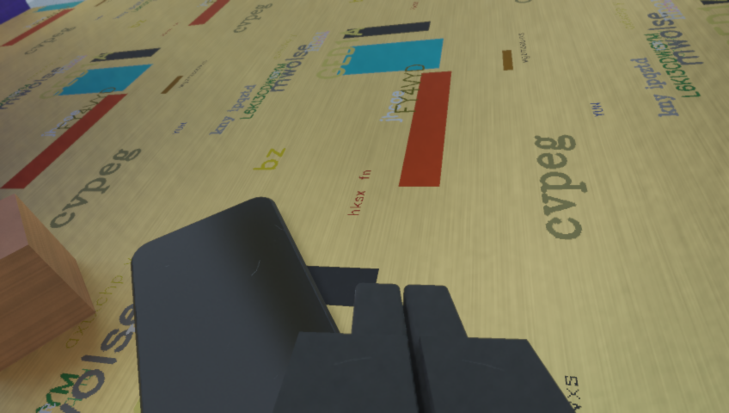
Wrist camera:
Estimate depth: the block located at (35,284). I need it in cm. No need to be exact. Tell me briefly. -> From the viewpoint of this photo, the block located at (35,284) is 19 centimetres away.
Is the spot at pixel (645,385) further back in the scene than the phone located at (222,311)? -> no
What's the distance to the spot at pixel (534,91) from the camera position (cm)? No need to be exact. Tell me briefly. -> From where the picture was taken, the spot at pixel (534,91) is about 29 centimetres away.
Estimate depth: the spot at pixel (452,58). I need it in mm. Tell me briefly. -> Measured from the camera, the spot at pixel (452,58) is 341 millimetres away.
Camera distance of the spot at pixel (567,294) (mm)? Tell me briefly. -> The estimated depth of the spot at pixel (567,294) from the camera is 176 millimetres.
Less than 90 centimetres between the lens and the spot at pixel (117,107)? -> yes
